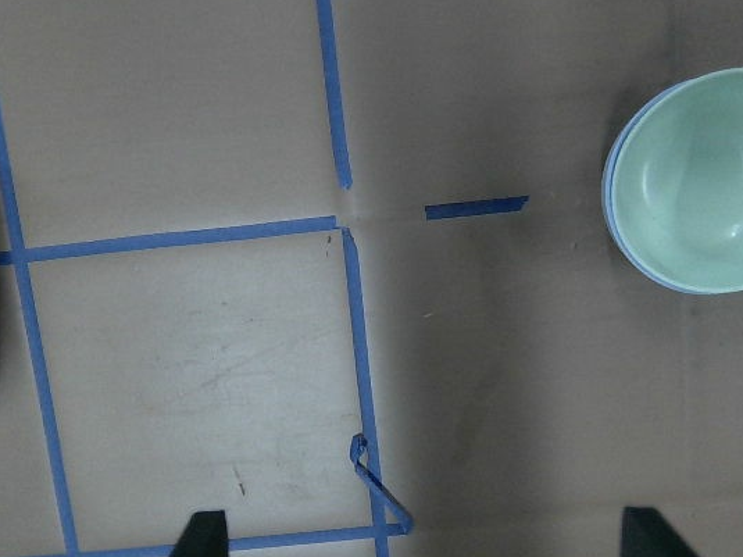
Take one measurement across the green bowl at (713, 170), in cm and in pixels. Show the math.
Actual span ≈ 13.1 cm
Edge pixels: (711, 74), (711, 292)
Span in the image = 292 - 74 = 218 px
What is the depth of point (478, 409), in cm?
47.5
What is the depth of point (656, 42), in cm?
43.7
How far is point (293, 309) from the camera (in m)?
0.465
